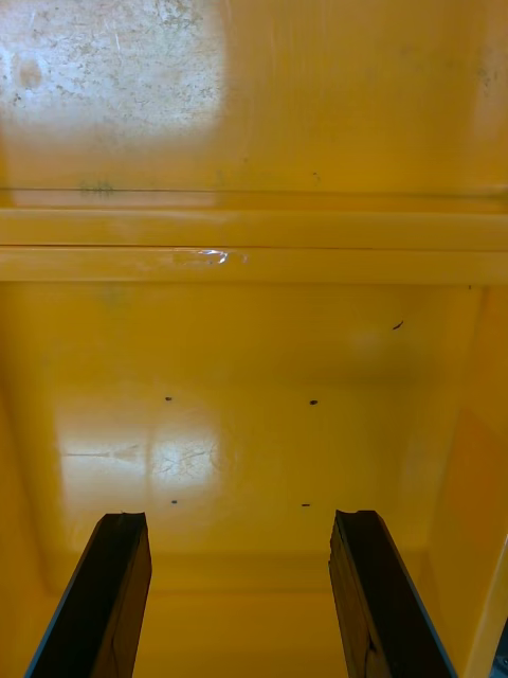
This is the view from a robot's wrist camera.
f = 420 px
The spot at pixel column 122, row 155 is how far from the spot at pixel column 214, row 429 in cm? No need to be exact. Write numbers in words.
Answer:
Eighteen centimetres.
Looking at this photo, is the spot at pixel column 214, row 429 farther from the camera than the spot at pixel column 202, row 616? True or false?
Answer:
False.
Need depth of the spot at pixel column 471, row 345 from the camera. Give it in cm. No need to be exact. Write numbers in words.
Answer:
Twenty-six centimetres.
